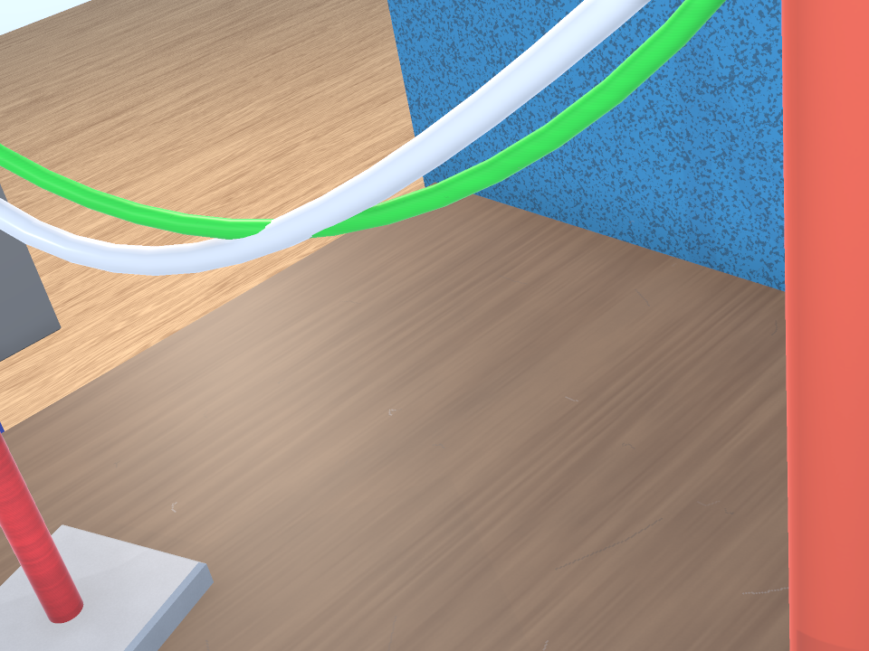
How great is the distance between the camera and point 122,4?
4.686 metres

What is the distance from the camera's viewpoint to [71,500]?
55.2 centimetres

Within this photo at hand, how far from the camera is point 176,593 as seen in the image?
0.465 metres

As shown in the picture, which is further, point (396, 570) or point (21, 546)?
point (396, 570)

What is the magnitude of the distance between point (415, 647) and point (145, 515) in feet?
0.533

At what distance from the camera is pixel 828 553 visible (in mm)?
246

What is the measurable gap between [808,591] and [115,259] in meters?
0.199

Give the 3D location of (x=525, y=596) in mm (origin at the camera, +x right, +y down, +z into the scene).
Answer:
(36, 106, 449)

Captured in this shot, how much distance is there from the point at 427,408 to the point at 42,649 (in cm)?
20.8

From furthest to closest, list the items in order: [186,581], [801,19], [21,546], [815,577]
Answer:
[186,581], [21,546], [815,577], [801,19]

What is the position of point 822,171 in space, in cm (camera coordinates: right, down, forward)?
(6.7, -2.7, 19.9)

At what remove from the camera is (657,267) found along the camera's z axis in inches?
24.98

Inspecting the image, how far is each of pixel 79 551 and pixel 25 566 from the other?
0.052 metres

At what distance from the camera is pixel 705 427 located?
0.515 metres

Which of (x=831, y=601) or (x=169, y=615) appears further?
(x=169, y=615)

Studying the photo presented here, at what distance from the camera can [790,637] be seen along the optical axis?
277mm

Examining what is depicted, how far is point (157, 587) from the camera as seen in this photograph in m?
0.469

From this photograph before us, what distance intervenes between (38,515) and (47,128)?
339.9cm

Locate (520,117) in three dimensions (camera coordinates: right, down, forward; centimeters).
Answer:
(5.1, -12.3, 67.8)

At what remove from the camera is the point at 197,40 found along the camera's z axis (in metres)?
4.095

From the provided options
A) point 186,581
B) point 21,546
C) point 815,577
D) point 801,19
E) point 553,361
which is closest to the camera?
point 801,19
